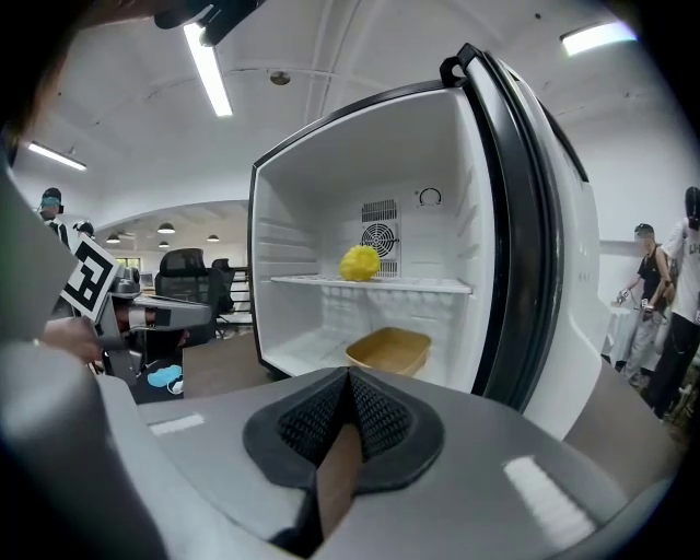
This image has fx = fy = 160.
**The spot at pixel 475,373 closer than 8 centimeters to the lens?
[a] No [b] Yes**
a

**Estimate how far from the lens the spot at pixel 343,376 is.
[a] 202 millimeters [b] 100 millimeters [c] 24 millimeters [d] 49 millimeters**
b

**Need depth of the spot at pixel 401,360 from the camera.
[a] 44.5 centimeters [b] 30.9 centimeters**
b

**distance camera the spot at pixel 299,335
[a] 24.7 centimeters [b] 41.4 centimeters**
b

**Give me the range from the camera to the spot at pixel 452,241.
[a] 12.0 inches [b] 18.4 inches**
a

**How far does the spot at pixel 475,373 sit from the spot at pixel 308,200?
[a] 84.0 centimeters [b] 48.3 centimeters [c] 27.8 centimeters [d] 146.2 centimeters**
b

